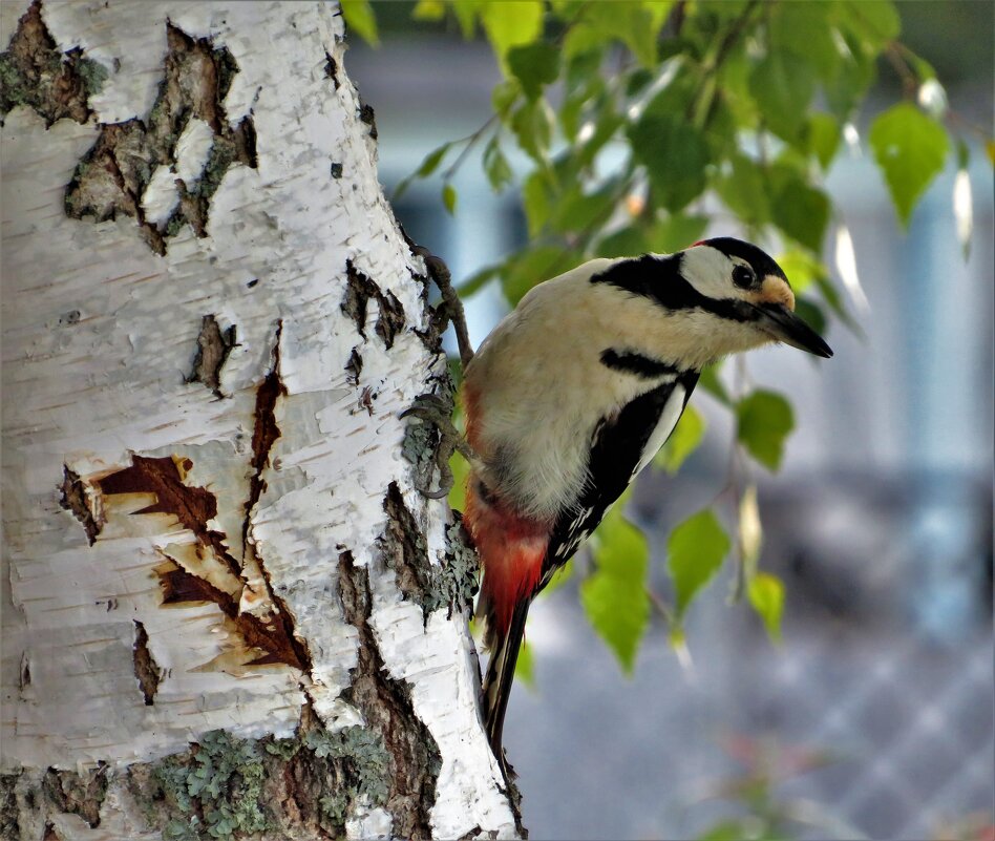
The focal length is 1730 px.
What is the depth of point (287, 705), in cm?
44.6
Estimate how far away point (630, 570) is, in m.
0.622
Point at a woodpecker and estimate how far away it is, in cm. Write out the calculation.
Pixel: (595, 410)
Opposite edges: (486, 724), (721, 237)
Span in pixels = √((721 − 486)² + (724 − 237)²) = 541 px
Real span ≈ 19.5 cm
Depth = focal length × real span / span in pixels = 1730 × 19.5 / 541 = 62.4 cm
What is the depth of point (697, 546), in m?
0.615
